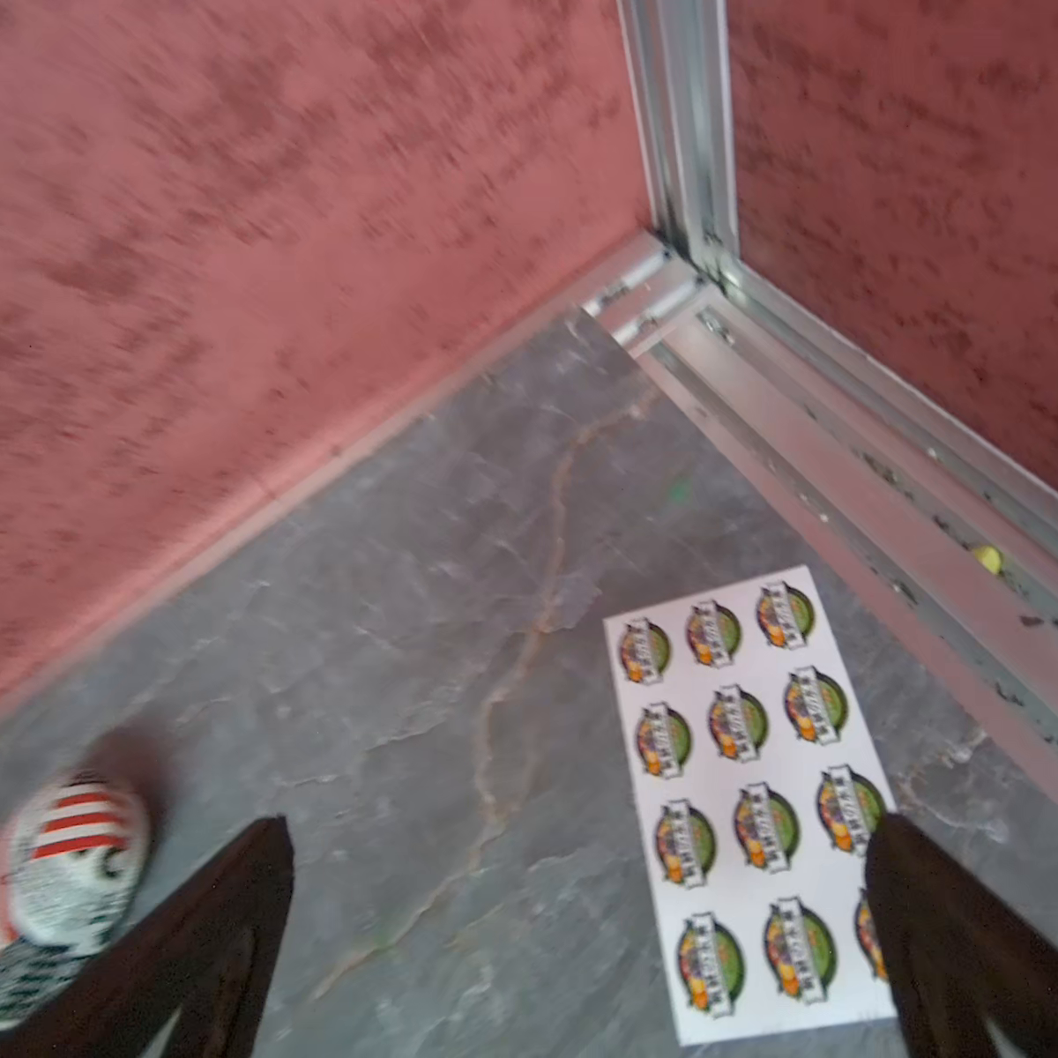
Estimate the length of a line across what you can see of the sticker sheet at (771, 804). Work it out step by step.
Physical size ≈ 7.7 cm
Endpoints: (640, 828), (886, 784)
Apparent size = √((886 − 640)² + (828 − 784)²) = 250 px
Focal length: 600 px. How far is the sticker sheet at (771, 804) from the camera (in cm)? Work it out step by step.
Distance from the camera = focal length × physical size / apparent size = 600 × 7.7 / 250 = 18.5 cm
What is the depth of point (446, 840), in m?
0.21
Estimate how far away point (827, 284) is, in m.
0.29
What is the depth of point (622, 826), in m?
0.20
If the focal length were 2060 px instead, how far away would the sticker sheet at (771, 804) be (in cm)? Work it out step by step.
Distance from the camera = focal length × physical size / apparent size = 2060 × 7.7 / 250 = 63.4 cm
